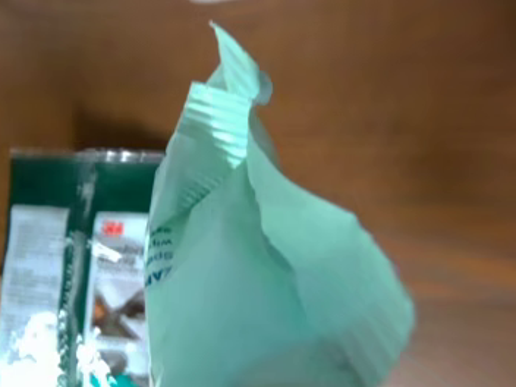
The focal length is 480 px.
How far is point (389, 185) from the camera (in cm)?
28.0
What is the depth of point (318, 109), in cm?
30.5
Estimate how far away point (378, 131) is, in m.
0.28
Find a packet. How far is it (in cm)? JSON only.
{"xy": [282, 312], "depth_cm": 7.4}
